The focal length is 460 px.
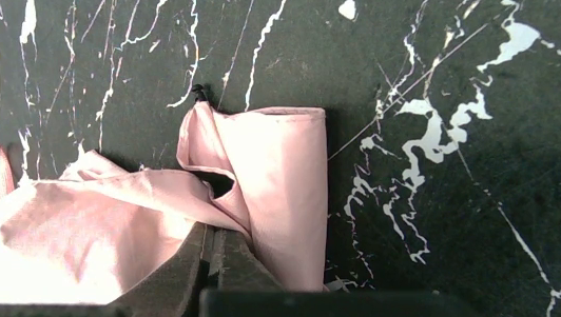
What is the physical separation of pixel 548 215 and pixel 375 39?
0.05m

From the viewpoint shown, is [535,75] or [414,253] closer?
[535,75]

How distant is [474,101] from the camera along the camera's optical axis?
0.322 ft

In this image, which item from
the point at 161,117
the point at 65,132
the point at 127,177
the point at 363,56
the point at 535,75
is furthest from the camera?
the point at 65,132

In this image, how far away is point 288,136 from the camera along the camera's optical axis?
117 mm

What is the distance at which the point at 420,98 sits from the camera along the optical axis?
105 millimetres

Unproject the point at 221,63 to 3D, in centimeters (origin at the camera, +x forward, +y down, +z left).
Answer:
(13.9, -2.9, 1.8)

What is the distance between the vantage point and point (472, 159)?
3.96 inches

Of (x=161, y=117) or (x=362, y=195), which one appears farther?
(x=161, y=117)

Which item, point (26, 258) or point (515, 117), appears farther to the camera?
point (26, 258)

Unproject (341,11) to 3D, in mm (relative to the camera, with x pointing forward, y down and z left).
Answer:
(112, -35, -14)

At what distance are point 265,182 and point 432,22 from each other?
56mm

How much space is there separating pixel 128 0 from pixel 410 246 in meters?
0.12

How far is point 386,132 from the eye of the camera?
0.11m

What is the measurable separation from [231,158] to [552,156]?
78 millimetres

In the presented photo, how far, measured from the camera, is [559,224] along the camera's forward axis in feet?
0.31

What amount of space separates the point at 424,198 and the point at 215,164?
6.4 cm

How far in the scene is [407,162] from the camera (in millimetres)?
110

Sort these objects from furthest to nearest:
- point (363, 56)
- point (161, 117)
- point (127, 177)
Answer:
point (161, 117), point (127, 177), point (363, 56)

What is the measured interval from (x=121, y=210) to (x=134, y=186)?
1.2 centimetres

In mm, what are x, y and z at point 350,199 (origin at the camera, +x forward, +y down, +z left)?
(121, 11, -18)

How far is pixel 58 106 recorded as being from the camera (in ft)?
0.68

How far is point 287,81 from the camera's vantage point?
125 mm
